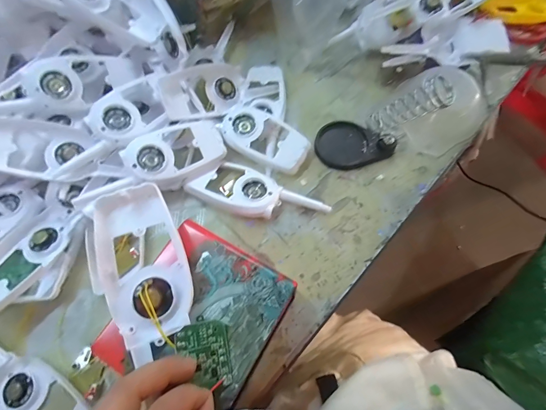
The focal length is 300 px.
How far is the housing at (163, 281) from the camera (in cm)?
22.1
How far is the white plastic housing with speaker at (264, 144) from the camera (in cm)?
37.1
